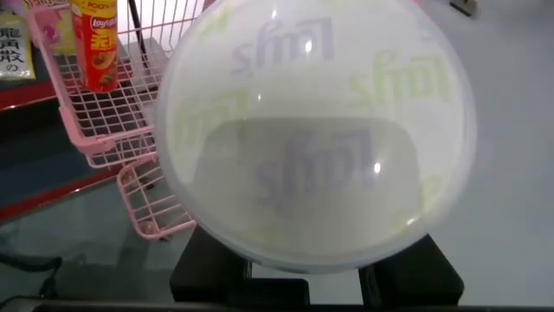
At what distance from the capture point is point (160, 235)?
946mm

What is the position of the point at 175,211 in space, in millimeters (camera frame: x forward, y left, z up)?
(1011, 346, -187)

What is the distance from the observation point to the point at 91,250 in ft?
3.21

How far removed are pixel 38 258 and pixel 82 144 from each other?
2.659 ft

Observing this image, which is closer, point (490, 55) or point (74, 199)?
point (74, 199)

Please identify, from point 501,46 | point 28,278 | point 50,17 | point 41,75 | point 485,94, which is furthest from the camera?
point 501,46

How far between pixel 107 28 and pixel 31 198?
750mm

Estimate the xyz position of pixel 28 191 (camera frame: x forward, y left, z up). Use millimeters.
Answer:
(903, 775, -99)

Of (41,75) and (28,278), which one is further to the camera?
(28,278)

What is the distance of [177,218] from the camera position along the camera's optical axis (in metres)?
1.00

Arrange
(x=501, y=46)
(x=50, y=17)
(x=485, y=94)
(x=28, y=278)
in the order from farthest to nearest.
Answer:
(x=501, y=46), (x=485, y=94), (x=28, y=278), (x=50, y=17)

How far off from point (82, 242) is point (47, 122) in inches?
17.13

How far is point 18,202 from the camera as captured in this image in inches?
35.24

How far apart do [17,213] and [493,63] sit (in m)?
3.10

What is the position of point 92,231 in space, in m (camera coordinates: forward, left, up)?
(0.996, 0.632, -0.253)

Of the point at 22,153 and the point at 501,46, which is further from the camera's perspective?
the point at 501,46

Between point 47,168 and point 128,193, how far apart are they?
0.864ft

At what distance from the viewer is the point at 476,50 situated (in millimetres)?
2297

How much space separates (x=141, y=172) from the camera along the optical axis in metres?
1.06

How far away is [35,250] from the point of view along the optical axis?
0.93 m

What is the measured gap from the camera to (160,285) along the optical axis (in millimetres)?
1004

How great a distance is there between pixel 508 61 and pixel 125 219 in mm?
2988

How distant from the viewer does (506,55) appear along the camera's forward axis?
236.6cm
